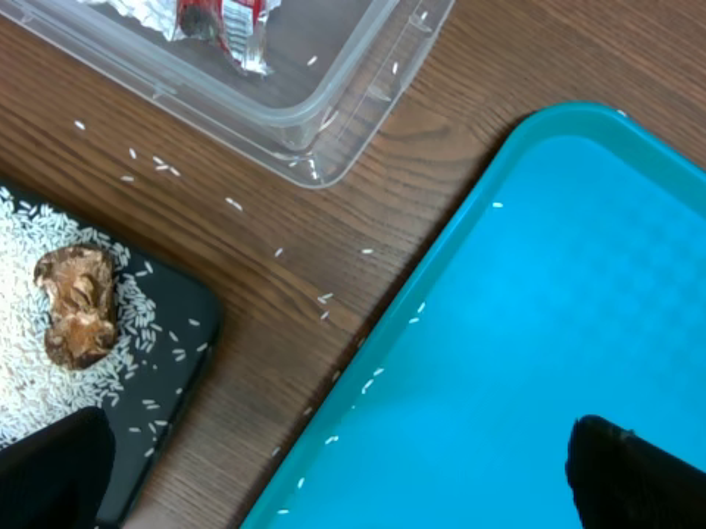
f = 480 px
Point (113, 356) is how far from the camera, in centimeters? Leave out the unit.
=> 26.6
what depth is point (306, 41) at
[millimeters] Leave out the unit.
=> 272
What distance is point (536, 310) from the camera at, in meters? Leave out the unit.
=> 0.281
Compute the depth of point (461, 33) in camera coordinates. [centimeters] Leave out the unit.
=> 28.0
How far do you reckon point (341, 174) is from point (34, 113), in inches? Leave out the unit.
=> 7.0
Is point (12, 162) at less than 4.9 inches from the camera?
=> No.
